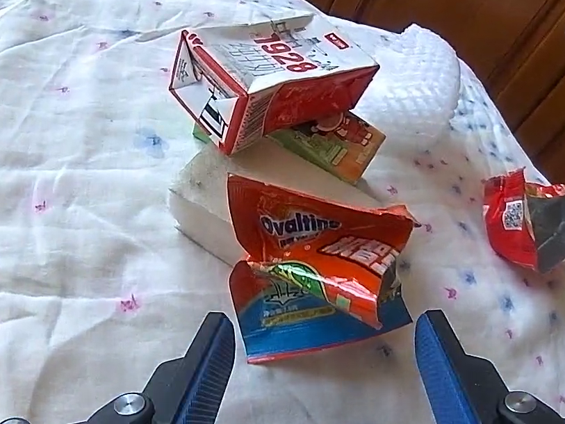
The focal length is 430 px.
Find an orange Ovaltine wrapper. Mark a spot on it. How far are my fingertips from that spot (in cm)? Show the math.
Where the fingertips would meet: at (323, 321), depth ≈ 13.1 cm
Orange Ovaltine wrapper: at (337, 251), depth ≈ 12.5 cm
Ahead = object depth - fingertip depth = 12.5 - 13.1 = -0.6 cm
Right of the fingertips ≈ 0.4 cm
Down from the fingertips ≈ -2.2 cm
Distance = √(ahead² + right² + down²) = √((-0.6)² + 0.4² + (-2.2)²) = 2.3 cm
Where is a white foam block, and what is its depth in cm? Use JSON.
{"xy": [198, 195], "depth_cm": 15.7}
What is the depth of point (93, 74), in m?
0.205
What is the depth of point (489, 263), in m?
0.239
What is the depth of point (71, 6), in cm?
23.1
